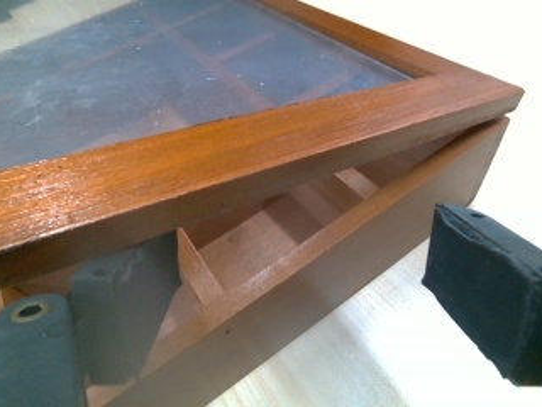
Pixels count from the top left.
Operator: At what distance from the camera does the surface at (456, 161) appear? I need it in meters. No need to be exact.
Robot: approx. 0.14 meters
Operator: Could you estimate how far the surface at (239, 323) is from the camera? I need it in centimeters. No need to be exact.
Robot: approx. 12 centimeters
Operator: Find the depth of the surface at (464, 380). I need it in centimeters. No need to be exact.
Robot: approx. 14 centimeters
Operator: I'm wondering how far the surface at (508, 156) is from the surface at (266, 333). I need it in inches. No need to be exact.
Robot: approx. 6 inches
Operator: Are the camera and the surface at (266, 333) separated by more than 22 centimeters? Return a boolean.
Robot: false
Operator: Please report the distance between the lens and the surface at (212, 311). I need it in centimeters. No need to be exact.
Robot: approx. 11 centimeters
